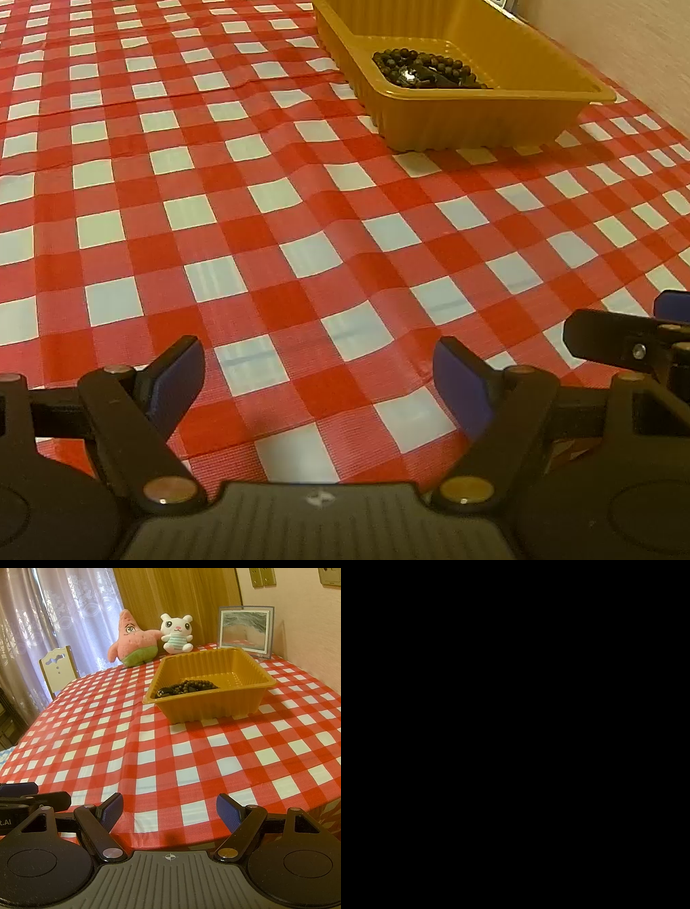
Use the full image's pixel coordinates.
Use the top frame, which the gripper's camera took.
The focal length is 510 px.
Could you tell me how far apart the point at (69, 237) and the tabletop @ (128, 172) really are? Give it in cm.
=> 6.9 centimeters
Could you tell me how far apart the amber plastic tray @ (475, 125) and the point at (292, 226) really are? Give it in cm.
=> 15.9 centimeters
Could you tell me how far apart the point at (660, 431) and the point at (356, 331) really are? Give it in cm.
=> 18.4 centimeters
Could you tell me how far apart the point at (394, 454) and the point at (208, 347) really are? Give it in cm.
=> 9.9 centimeters
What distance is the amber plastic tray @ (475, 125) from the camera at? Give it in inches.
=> 13.8 inches
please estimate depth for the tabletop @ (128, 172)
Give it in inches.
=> 12.1 inches
